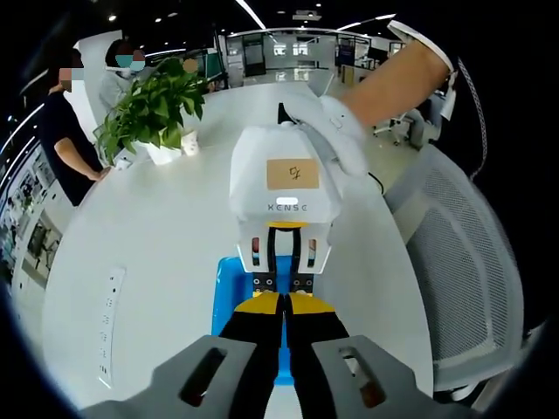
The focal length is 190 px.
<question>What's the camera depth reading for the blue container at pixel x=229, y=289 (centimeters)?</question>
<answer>24.2 cm.</answer>
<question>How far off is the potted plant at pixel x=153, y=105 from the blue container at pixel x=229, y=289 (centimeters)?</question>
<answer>46.8 cm.</answer>
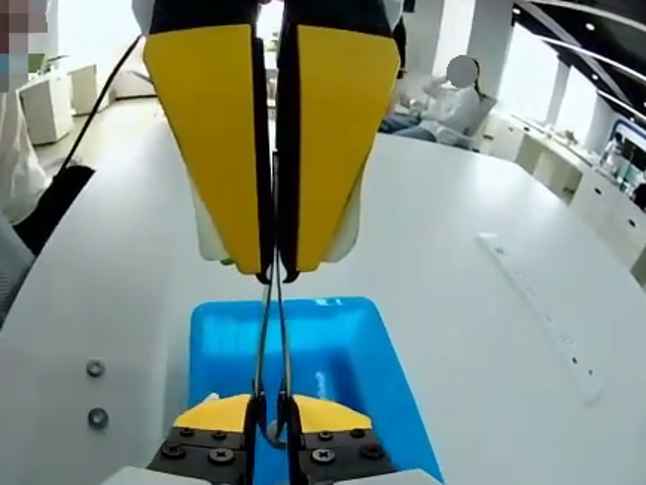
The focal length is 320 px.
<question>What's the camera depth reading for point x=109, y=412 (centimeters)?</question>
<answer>15.0 cm.</answer>
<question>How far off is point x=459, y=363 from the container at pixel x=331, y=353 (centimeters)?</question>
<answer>12.0 cm.</answer>
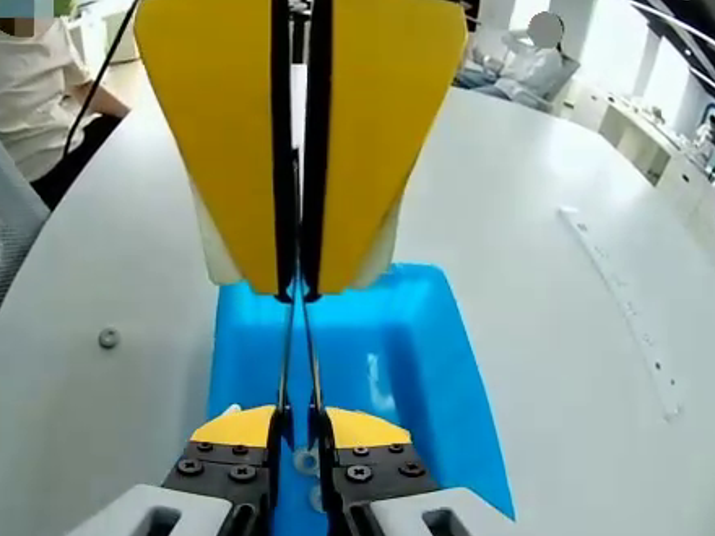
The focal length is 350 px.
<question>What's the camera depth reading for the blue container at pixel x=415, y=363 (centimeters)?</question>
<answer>20.0 cm.</answer>
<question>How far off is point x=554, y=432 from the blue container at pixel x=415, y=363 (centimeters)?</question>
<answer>11.9 cm.</answer>
